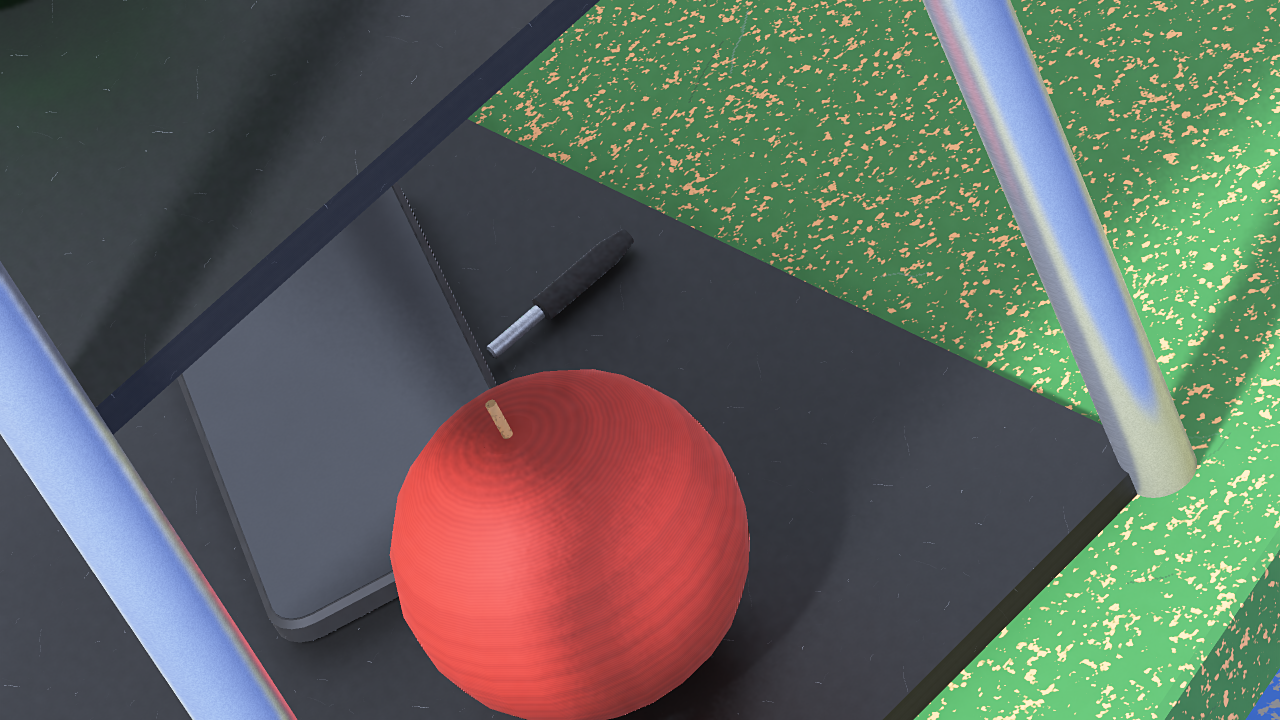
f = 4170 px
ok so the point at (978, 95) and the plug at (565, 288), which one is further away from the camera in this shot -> plug at (565, 288)
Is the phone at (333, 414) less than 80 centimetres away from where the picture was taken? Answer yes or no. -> No.
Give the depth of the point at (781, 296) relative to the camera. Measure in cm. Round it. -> 105
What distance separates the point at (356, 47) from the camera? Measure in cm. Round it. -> 82
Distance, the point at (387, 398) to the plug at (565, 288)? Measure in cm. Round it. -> 5
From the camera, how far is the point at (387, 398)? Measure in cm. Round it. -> 107
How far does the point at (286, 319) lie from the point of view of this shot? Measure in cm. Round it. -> 110
